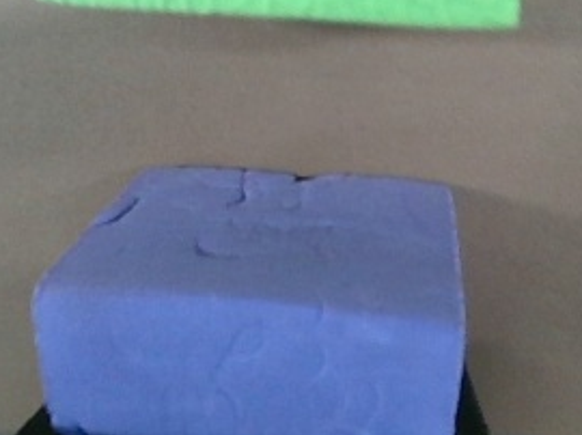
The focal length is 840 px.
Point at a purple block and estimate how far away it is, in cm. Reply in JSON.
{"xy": [248, 332], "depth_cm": 11.0}
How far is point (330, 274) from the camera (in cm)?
11.9
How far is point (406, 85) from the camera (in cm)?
16.0
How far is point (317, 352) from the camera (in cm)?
11.0
